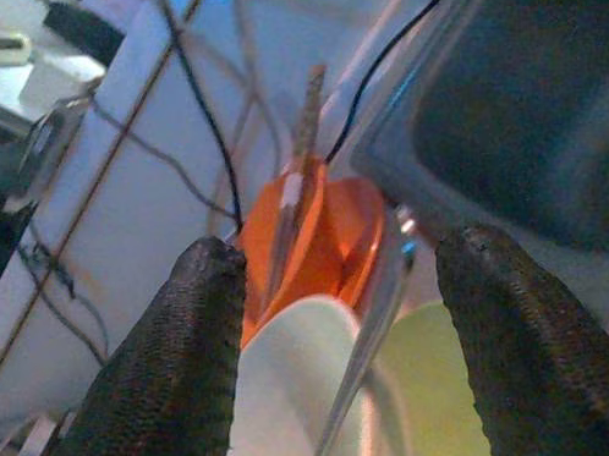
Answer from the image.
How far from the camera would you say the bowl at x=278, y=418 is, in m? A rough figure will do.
0.23 m
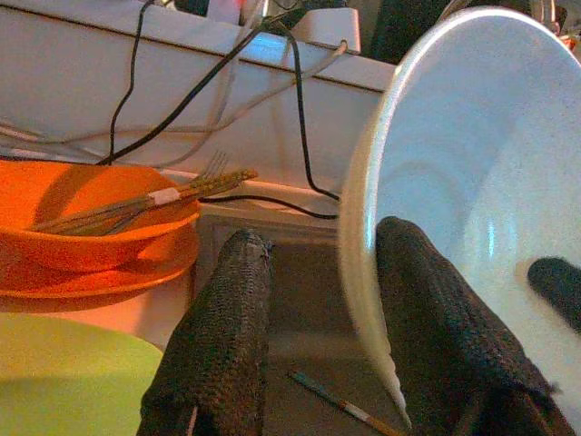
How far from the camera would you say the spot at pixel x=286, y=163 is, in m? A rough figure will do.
0.53 m
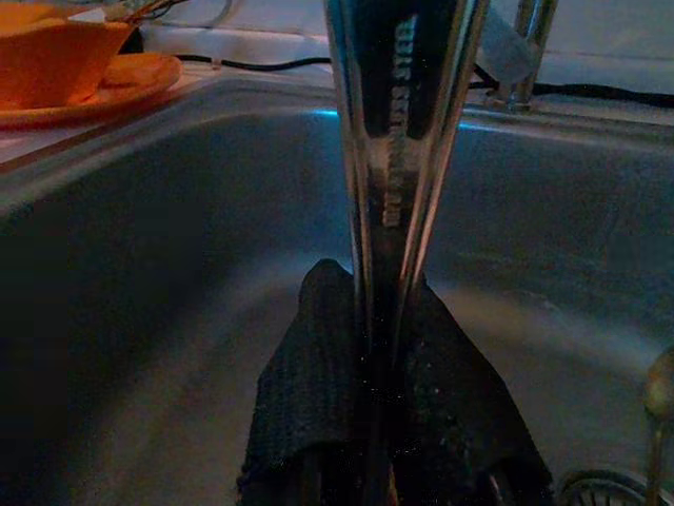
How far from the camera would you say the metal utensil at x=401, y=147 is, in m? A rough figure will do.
0.06 m
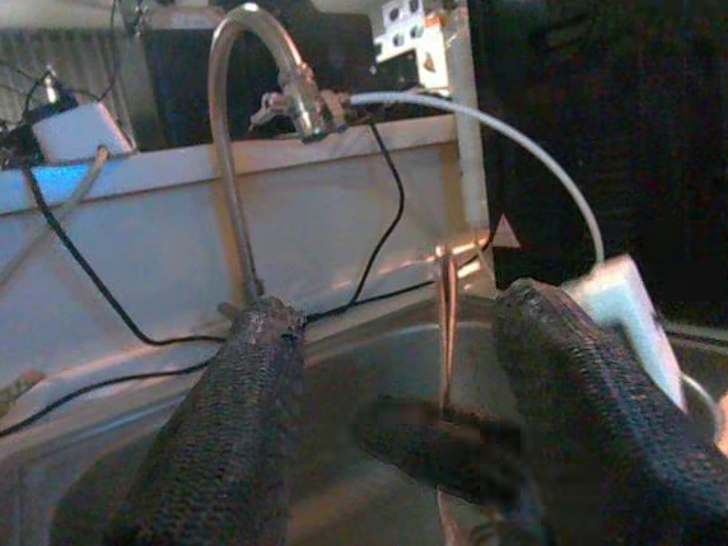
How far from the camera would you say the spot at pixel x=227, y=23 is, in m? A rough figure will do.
0.42 m
